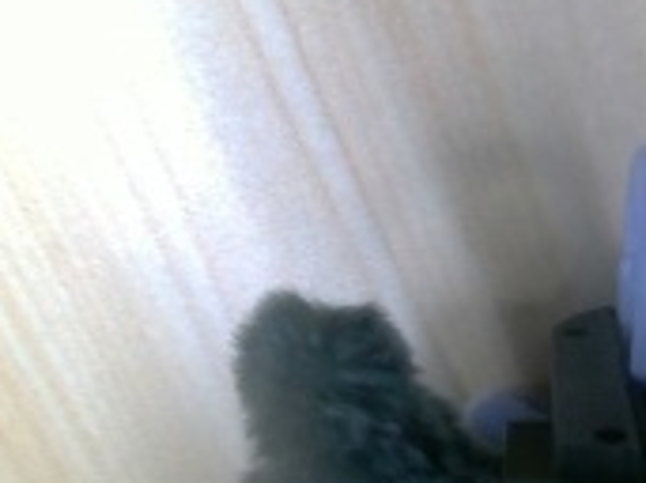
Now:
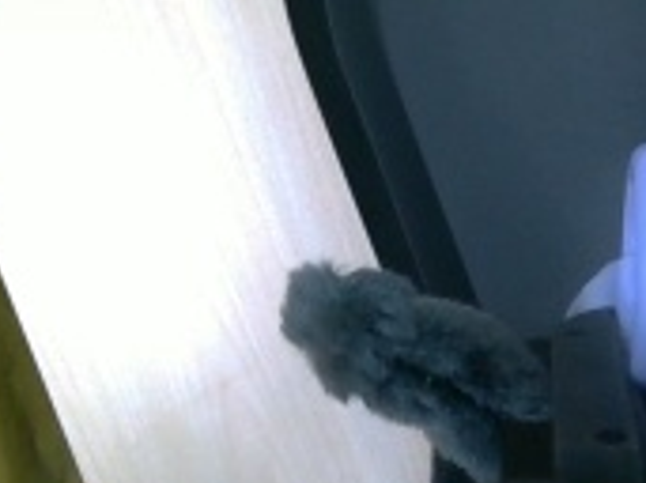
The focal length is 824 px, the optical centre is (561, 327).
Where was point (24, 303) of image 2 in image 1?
out of view
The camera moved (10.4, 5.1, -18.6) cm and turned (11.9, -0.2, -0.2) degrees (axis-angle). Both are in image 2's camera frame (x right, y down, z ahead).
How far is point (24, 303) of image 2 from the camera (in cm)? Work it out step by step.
Match in image 1: out of view, so can't triangulate
Depth by eye: about 30.7 cm
